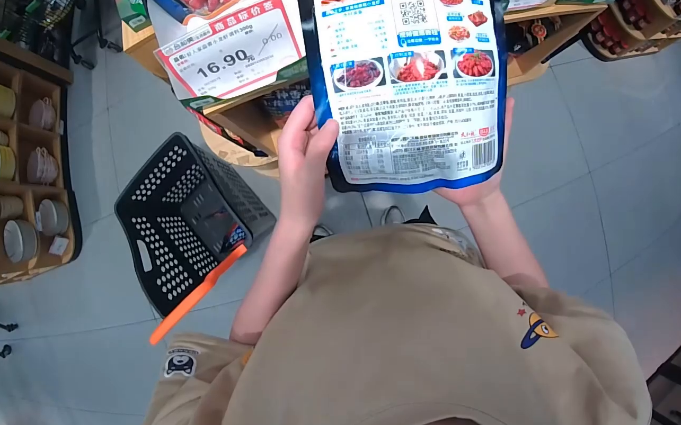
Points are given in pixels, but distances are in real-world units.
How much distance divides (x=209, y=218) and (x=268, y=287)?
1.231 m

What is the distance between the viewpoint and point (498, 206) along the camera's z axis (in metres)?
0.326

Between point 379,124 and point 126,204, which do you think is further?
point 126,204

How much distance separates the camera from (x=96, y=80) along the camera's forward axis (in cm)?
156.4

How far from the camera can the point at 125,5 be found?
1.216 feet

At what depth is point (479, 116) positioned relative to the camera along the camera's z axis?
24.1 centimetres

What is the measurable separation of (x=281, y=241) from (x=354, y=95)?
0.146 metres

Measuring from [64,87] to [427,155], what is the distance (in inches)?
100.48

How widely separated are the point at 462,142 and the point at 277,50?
0.751 ft

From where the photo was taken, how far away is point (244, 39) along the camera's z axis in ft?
0.982

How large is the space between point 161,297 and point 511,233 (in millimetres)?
950

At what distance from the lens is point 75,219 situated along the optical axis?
1.532 metres

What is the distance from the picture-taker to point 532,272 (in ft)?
1.148

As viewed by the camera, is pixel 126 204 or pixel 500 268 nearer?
pixel 500 268

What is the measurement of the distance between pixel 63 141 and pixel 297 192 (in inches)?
90.70

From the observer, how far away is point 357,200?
59.01 inches

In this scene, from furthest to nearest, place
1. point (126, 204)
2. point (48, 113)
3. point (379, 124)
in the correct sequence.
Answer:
point (48, 113)
point (126, 204)
point (379, 124)

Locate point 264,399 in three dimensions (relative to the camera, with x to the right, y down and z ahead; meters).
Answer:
(-0.054, 0.134, 0.199)

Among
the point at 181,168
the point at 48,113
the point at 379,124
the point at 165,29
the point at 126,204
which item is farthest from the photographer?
the point at 48,113

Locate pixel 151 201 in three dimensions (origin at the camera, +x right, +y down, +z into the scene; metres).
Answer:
(-0.746, -0.030, 1.134)

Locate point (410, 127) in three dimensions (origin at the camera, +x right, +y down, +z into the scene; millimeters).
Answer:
(54, -65, 242)

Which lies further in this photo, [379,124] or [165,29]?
[165,29]

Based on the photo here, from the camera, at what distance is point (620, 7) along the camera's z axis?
98.0 cm
